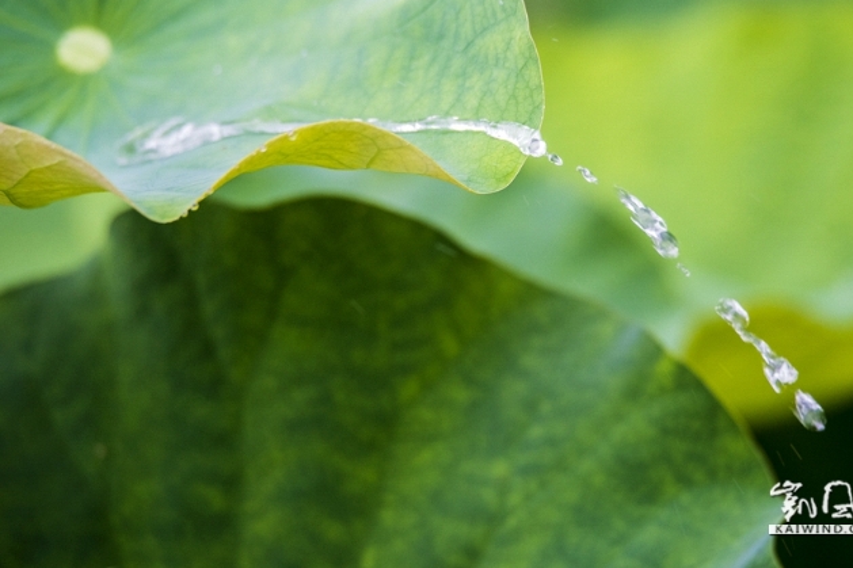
What gripper opening do I need for the falling water droplet located at (650, 224) (centimetres)?
0.8cm
I need the length of the falling water droplet located at (650, 224). Measure in centimetres.
3.4cm
